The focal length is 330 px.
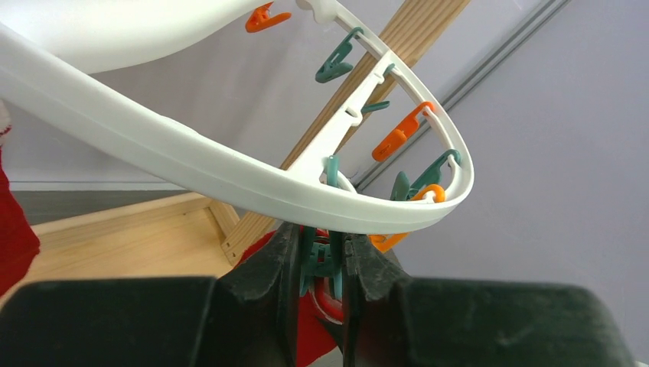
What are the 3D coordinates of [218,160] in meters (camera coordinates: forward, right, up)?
(0.079, -0.025, 0.006)

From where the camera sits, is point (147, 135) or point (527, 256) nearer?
point (147, 135)

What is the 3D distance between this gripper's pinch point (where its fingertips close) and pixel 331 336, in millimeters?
78

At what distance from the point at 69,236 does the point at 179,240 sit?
155mm

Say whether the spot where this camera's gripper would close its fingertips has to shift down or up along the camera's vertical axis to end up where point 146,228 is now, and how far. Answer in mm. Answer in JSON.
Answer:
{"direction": "down", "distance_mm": 53}

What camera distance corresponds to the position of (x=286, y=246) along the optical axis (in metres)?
0.10

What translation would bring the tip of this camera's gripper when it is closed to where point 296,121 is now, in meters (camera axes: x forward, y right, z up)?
(0.512, -0.053, 0.145)

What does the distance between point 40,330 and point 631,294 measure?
804 mm

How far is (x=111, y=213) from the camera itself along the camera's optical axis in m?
0.48

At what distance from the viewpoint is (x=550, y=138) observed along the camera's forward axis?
665 millimetres

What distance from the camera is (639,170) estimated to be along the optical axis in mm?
568

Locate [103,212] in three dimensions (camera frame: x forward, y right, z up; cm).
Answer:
(47.7, -32.1, -4.0)

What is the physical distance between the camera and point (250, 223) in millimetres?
534

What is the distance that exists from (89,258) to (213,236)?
19.3 cm

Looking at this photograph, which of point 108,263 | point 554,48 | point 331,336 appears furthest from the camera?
point 554,48

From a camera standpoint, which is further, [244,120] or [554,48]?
[554,48]

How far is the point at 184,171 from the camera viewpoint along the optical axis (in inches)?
3.11

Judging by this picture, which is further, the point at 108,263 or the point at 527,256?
the point at 527,256

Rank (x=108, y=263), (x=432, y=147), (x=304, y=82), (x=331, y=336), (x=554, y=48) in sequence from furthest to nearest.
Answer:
(x=432, y=147)
(x=554, y=48)
(x=304, y=82)
(x=108, y=263)
(x=331, y=336)

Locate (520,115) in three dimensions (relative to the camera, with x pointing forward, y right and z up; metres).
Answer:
(0.706, 0.423, 0.150)

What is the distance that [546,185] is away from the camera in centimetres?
67.0

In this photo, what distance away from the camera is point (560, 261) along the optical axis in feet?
2.13

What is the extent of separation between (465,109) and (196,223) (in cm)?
65.6

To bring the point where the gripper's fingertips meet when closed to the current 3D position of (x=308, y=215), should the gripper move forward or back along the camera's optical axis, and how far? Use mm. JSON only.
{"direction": "back", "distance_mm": 52}

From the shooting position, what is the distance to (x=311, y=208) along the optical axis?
0.10m

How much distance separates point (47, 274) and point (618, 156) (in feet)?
3.03

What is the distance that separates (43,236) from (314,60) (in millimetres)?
460
